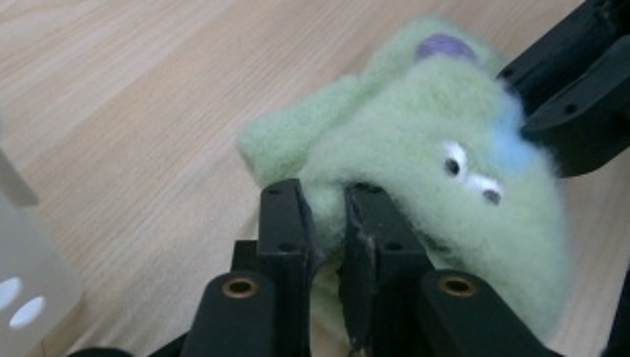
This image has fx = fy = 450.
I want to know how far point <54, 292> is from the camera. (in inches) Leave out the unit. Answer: 4.3
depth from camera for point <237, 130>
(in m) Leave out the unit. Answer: 0.169
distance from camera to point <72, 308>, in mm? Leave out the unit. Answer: 126
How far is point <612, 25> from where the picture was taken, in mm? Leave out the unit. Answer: 127
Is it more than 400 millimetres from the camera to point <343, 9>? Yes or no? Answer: No
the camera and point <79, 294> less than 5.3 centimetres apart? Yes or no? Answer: No
